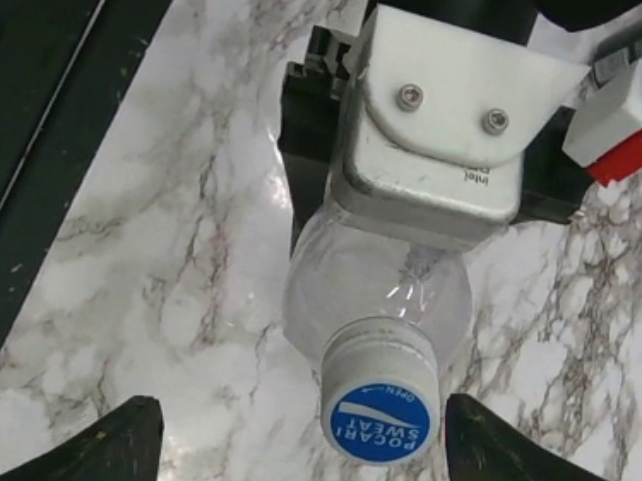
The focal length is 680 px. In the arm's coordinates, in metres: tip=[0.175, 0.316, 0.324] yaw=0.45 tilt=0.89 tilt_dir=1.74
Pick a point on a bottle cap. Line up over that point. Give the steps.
Bottle cap: at (379, 370)
Going straight down, the gripper lands at: (168, 343)
Error right in the image ≈ 0.021 m
Error up in the image ≈ 0.007 m, after correcting for the viewing angle (in raw pixels, the point is below the landing spot)
Image right, in the arm's axes = (cos(yaw), sin(yaw)) = (cos(0.45), sin(0.45)) = (0.900, 0.435)
Image up, in the arm's axes = (-sin(yaw), cos(yaw)) = (-0.435, 0.900)
Move = error right · image right + error up · image up = 0.021 · (0.900, 0.435) + 0.007 · (-0.435, 0.900) = (0.016, 0.015) m
Target = tip + move = (0.175, 0.316) + (0.016, 0.015) = (0.191, 0.331) m
Length of the move = √(0.016² + 0.015²) = 0.022 m
Lined up to begin with (within 0.02 m)? 0.022 ≥ 0.02, so no
